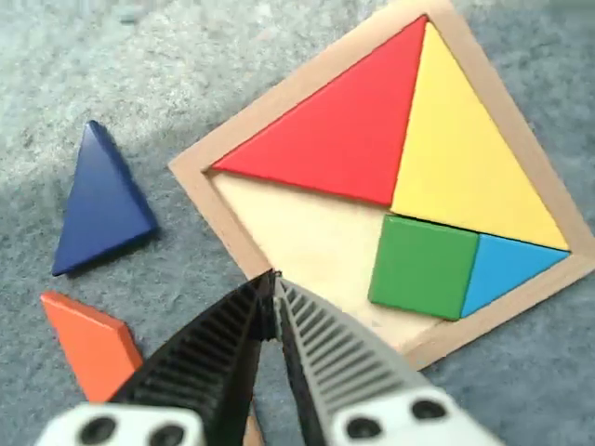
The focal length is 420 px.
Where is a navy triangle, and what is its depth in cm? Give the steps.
Location: (110, 216)
Endpoints: (69, 197), (154, 216)
Span in pixels = sqrt((154 - 69)^2 + (216 - 197)^2) = 87 px
Actual span ≈ 3.2 cm
Depth = focal length * actual span / span in pixels = 420 * 3.2 / 87 = 15.4 cm
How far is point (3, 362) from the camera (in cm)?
18.4
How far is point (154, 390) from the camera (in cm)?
8.3
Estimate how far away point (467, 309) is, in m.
0.164
